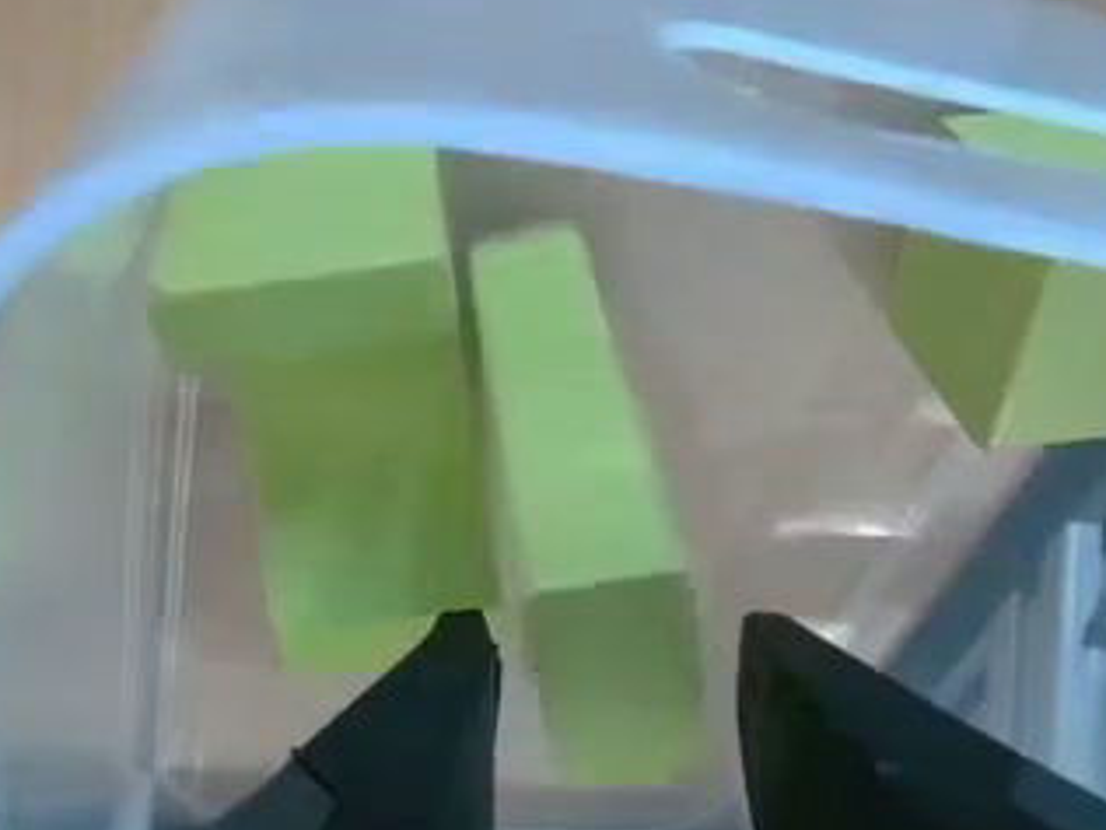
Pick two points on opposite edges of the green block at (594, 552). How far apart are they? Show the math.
Real span ~ 6.1 cm
Opposite edges: (523, 236), (647, 783)
Apparent span = sqrt((647 - 523)**2 + (783 - 236)**2) = 561 px
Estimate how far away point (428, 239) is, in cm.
10.9
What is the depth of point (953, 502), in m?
0.197
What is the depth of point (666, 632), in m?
0.100
